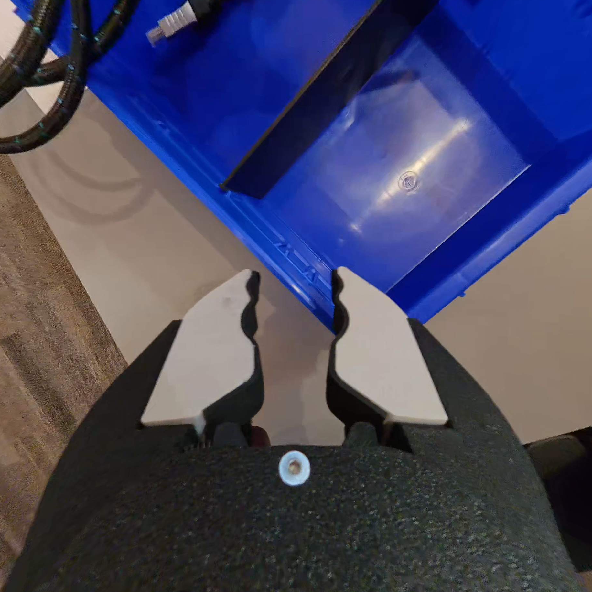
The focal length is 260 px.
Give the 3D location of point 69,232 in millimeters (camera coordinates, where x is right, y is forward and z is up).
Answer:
(-208, 239, 58)

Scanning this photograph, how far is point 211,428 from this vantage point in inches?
2.57

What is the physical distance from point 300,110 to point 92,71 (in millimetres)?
102

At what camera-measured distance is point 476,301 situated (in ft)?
0.722

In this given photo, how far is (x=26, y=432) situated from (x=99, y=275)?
1880mm

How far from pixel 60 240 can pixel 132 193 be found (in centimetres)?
8.5

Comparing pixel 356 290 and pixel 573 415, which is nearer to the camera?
pixel 356 290

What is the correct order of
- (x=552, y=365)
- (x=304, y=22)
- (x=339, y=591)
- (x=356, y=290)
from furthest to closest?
(x=552, y=365) > (x=304, y=22) > (x=356, y=290) > (x=339, y=591)

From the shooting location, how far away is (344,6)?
182mm

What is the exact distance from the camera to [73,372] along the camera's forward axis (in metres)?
1.312

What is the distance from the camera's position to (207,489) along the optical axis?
0.048 meters

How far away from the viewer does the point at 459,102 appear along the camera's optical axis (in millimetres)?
189

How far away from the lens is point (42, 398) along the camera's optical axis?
4.468 ft

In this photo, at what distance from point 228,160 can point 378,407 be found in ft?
0.706

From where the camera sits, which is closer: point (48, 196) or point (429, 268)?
point (429, 268)

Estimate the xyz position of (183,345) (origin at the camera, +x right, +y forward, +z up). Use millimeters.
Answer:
(-35, 82, -15)

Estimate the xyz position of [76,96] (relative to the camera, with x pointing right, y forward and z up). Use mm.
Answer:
(-95, 112, 87)

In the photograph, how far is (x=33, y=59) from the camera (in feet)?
0.308

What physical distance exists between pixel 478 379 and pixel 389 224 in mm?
161

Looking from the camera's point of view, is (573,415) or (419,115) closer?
(419,115)

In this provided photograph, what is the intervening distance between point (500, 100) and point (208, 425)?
0.889 feet

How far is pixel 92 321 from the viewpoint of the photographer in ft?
4.078

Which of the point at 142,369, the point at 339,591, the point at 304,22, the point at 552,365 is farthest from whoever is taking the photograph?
the point at 552,365
